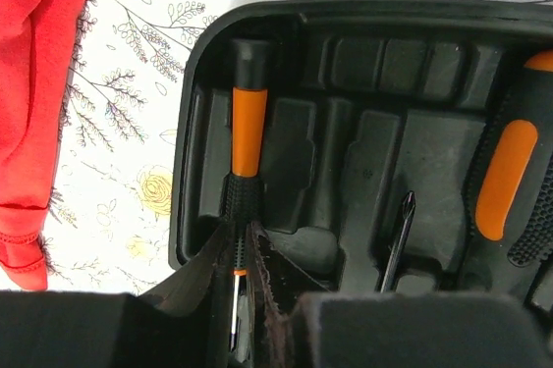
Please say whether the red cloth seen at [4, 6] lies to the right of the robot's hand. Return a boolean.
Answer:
false
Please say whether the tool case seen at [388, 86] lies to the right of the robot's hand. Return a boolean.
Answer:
true
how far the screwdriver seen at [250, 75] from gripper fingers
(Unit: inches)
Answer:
Approximately 2.3 in.
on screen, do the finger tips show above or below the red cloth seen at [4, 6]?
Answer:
The finger tips appear below the red cloth seen at [4, 6] in the frame.
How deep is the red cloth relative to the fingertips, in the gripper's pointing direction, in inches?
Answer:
That'd be 2.2 in.
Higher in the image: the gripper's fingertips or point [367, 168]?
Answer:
Point [367, 168] is higher in the image.
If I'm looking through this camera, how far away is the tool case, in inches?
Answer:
That's 5.1 in.
